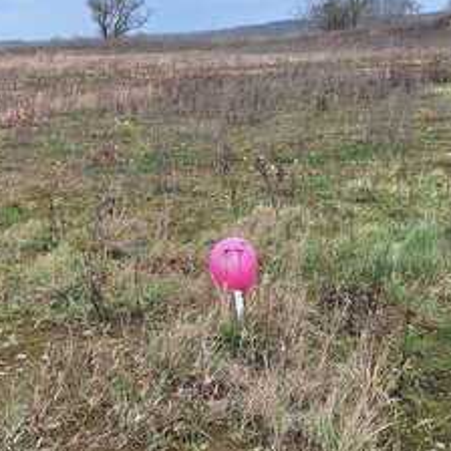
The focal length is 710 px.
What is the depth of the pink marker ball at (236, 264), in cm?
330.5
